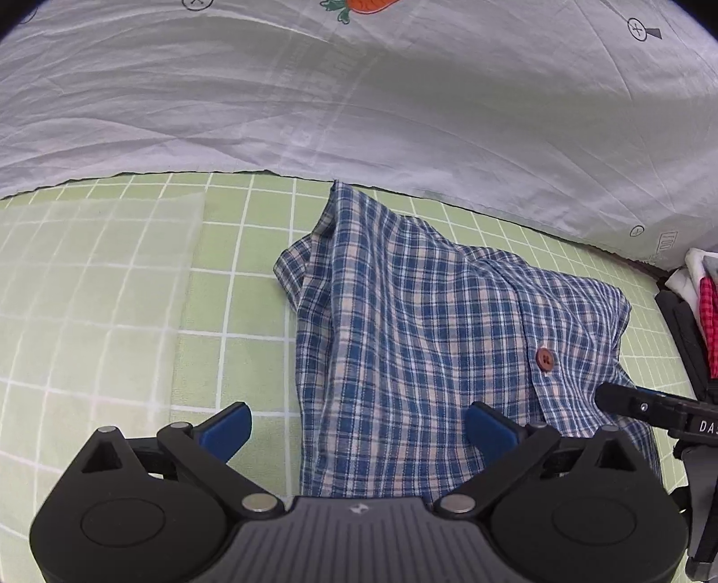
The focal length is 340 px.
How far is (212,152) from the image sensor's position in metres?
0.257

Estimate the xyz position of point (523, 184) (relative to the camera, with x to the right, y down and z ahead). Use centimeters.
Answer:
(19.6, -17.4, 33.8)

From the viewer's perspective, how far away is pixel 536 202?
0.352 metres

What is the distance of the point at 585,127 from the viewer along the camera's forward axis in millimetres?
255

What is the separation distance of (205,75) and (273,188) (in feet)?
0.426

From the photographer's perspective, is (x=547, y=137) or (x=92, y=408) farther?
(x=547, y=137)

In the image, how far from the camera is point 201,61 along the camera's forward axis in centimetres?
19.3

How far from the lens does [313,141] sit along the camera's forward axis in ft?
0.914

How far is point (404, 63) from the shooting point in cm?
21.9

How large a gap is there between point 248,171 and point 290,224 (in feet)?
0.262

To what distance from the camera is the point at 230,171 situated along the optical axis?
0.259 meters

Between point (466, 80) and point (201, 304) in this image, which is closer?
point (201, 304)

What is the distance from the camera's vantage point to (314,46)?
203 millimetres

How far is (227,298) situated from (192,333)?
0.033m

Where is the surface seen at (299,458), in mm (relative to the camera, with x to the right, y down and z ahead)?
(-31, 66, 165)

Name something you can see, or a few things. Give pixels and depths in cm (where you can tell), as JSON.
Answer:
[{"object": "green grid mat", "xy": [254, 314], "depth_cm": 19.9}, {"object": "blue-and-white checked shirt", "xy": [404, 337]}]

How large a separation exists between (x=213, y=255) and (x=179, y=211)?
5.6 centimetres

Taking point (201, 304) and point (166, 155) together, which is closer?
point (201, 304)
